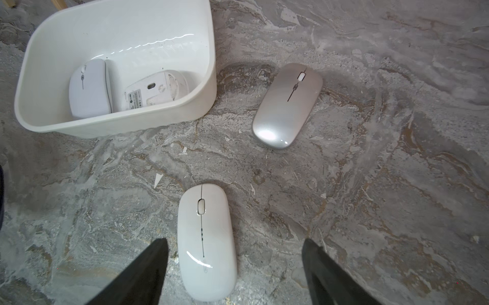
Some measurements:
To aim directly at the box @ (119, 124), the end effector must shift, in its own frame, up.
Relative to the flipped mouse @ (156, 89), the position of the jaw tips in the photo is lower.
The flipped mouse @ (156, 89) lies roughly 201 millimeters from the fingertips.
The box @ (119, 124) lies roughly 192 millimeters from the fingertips.
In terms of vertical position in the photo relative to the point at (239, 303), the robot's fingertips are further up.
